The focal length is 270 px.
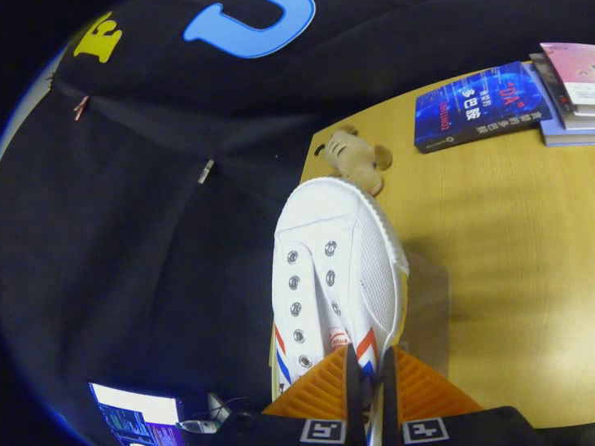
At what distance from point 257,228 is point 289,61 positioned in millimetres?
736

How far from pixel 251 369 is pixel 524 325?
95.5cm

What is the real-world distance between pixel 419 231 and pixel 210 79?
85.0 centimetres

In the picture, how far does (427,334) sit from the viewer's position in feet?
0.871

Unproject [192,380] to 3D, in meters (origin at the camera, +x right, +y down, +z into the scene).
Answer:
(-0.447, 0.631, 0.775)

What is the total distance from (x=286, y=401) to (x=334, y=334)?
0.064 meters

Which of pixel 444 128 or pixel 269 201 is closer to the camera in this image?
pixel 444 128

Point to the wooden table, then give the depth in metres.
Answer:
(579, 281), 0.181 metres

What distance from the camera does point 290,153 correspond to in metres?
1.090

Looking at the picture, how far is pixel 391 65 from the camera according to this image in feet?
1.877

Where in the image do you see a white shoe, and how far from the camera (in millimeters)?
(335, 273), 145 millimeters

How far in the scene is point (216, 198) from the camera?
42.29 inches

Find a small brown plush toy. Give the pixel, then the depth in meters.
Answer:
(356, 155), 0.550 meters

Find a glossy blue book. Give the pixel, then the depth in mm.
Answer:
(477, 107), 349 mm

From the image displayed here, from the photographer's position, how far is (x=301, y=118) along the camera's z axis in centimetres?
89.2

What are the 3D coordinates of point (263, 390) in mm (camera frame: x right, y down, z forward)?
(-190, 730, 855)

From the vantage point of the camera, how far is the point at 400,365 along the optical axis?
0.329 feet

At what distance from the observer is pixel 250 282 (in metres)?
1.031

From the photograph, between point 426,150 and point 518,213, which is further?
point 426,150

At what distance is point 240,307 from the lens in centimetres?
98.0

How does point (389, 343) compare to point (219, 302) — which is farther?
point (219, 302)
